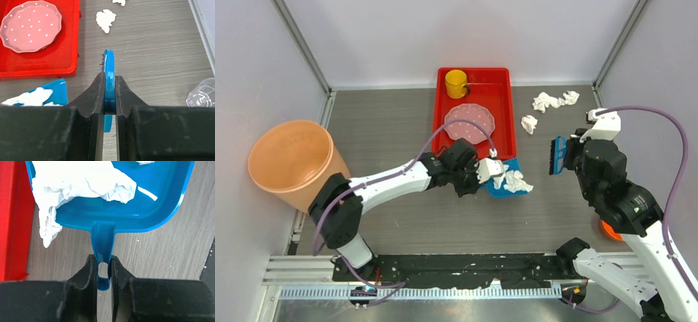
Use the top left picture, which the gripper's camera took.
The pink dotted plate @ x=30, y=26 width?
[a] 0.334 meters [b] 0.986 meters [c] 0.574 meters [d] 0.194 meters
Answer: [d] 0.194 meters
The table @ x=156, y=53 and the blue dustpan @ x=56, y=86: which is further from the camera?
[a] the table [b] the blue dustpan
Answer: [a] the table
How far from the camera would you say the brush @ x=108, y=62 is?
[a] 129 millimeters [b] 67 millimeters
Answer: [a] 129 millimeters
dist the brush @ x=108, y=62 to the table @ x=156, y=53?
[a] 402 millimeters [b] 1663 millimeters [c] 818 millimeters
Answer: [a] 402 millimeters
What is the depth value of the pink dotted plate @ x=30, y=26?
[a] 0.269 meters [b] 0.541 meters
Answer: [b] 0.541 meters
